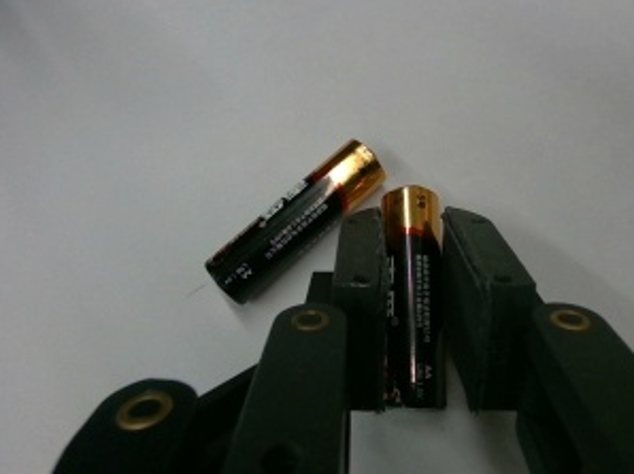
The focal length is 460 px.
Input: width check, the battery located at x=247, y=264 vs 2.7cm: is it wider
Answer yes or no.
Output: no
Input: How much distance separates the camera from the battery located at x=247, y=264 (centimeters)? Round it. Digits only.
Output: 11
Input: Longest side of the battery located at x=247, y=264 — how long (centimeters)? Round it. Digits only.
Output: 5
